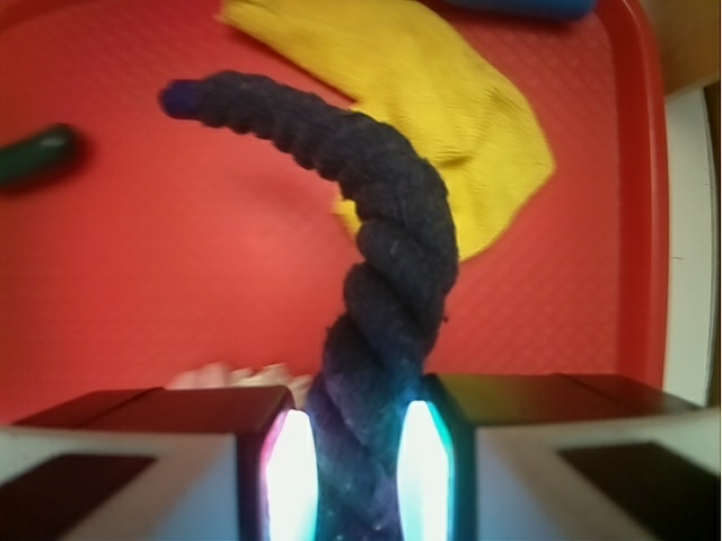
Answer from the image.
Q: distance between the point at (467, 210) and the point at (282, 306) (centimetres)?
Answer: 11.1
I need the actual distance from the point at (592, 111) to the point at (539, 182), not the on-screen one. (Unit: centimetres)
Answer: 5.3
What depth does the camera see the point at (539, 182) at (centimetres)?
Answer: 19.6
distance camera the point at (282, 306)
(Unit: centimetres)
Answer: 20.6
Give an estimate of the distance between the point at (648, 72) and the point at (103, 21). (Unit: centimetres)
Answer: 30.1
